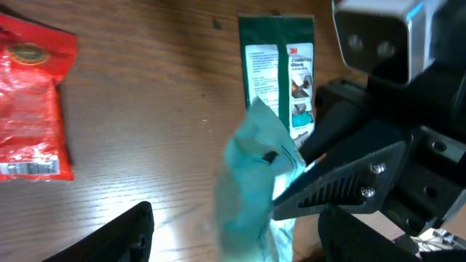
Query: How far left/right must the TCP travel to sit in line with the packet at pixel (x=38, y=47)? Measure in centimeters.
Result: It comes to 18.3 cm to the left.
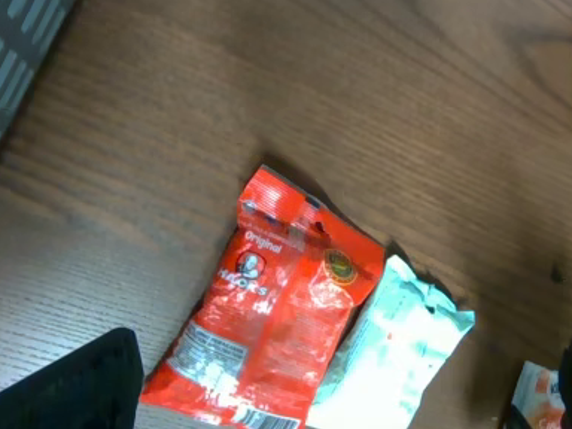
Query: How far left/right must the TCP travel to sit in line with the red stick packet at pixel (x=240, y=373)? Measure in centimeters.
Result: It comes to 6.5 cm to the left.
